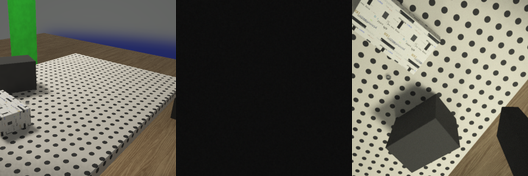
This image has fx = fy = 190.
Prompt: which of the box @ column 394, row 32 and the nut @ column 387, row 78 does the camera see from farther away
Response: the nut

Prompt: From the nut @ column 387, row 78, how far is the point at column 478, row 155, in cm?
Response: 153.2 centimetres

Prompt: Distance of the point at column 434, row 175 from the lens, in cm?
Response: 51.6 centimetres

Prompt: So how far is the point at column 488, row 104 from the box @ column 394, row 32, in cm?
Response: 24.9 centimetres

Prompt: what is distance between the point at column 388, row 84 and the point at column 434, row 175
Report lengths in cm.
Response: 28.5 centimetres

